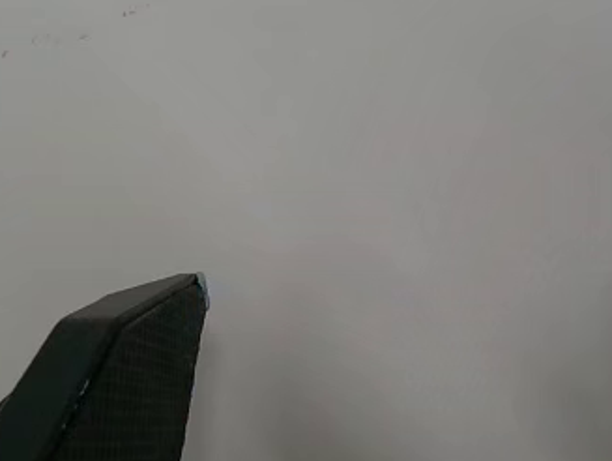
- How far apart, point to point, are the surface at <440, 283> and the surface at <72, 70> (inches)?
= 3.5
- Need the farther of the surface at <72, 70> and the surface at <528, 381> from the camera.
= surface at <72, 70>
- Quick check: how far is the surface at <495, 238> from the surface at <528, 381> (inches)?
= 1.0
- From where this photo was taken, how far away is the surface at <440, 283> (inches)?
= 4.6
- Give me the range from the camera to the surface at <599, 336>. (Unit: inches)
= 4.3
